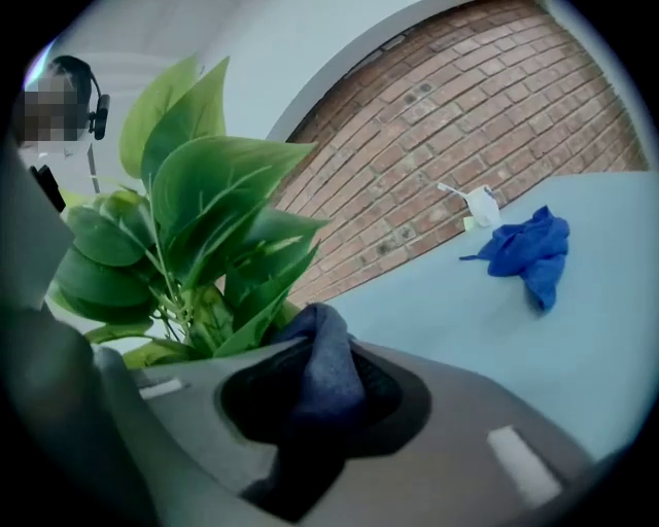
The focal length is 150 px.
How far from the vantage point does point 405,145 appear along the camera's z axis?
1.265 ft

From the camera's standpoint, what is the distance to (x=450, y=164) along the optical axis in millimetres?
341

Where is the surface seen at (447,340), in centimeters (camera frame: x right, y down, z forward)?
(13.6, 9.2, 14.4)

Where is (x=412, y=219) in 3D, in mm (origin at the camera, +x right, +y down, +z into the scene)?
(263, -134, 454)

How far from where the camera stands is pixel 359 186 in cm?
50.1

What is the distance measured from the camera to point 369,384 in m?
0.073

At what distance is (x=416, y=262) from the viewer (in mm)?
442

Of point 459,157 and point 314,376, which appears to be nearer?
point 314,376

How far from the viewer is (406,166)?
407mm

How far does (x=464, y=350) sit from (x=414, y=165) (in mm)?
491

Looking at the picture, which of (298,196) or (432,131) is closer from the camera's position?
(432,131)

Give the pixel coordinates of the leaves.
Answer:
[196,222]

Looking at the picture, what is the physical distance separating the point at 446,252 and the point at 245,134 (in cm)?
84.9

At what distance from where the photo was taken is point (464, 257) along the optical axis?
263 millimetres

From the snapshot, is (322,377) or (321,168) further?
(321,168)

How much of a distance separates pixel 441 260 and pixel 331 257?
1.371ft

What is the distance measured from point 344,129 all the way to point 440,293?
58.6 cm

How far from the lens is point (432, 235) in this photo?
0.436 metres
